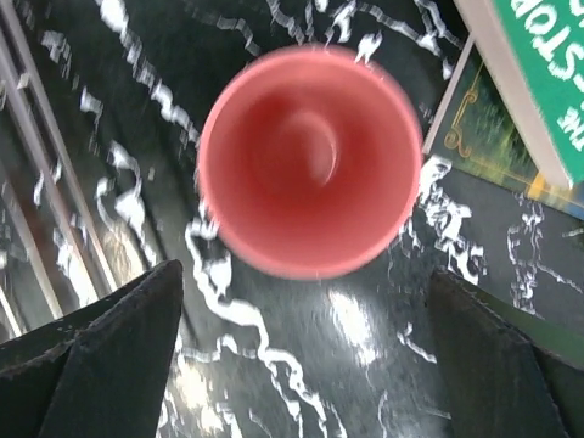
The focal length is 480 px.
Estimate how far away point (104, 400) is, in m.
0.091
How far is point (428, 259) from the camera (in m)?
0.286
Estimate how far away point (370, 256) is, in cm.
17.1
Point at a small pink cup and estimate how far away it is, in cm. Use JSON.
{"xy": [308, 163], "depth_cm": 26.5}
